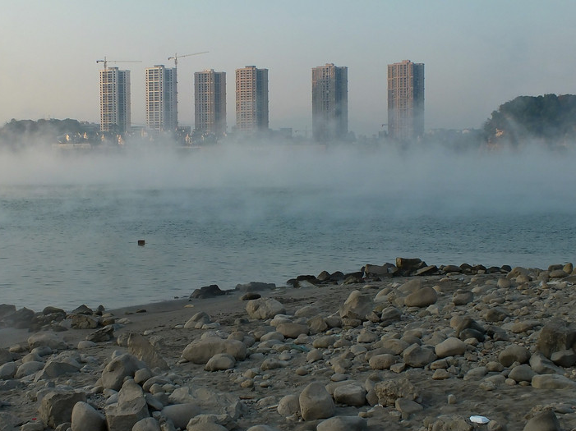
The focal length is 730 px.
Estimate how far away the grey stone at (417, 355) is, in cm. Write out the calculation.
Endpoints: (402, 355), (436, 355)
True size ≈ 31.2 cm
Size in pixels = 436 - 402 = 34 px
Depth = focal length × true size / size in pixels = 730 × 31.2 / 34 = 669.9 cm
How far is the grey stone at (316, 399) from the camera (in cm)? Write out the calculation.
Endpoints: (316, 382), (316, 420)
True size ≈ 29.2 cm
Size in pixels = 420 - 382 = 38 px
Depth = focal length × true size / size in pixels = 730 × 29.2 / 38 = 560.9 cm
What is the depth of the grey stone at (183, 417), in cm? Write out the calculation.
Endpoints: (160, 413), (200, 413)
True size ≈ 30.6 cm
Size in pixels = 200 - 160 = 40 px
Depth = focal length × true size / size in pixels = 730 × 30.6 / 40 = 558.5 cm
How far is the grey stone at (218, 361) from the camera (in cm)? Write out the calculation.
Endpoints: (205, 365), (235, 361)
True size ≈ 31.2 cm
Size in pixels = √((235 - 205)² + (365 - 361)²) = 30 px
Depth = focal length × true size / size in pixels = 730 × 31.2 / 30 = 759.2 cm
